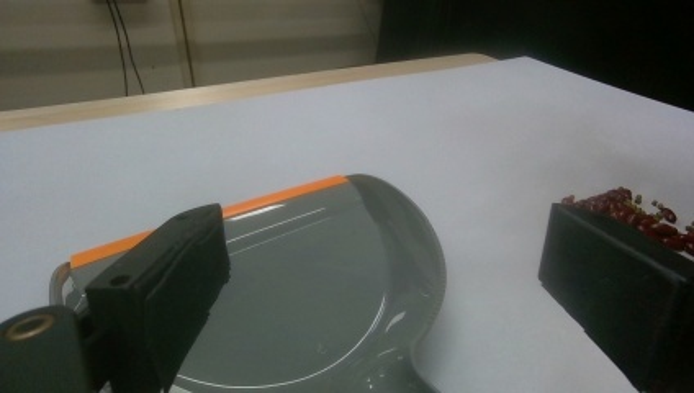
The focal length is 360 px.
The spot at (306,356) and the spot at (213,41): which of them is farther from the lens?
spot at (213,41)
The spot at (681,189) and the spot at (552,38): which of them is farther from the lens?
spot at (552,38)
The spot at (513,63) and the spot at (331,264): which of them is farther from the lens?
spot at (513,63)
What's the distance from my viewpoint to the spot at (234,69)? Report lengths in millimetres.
1426
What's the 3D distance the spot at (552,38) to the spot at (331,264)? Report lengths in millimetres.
983
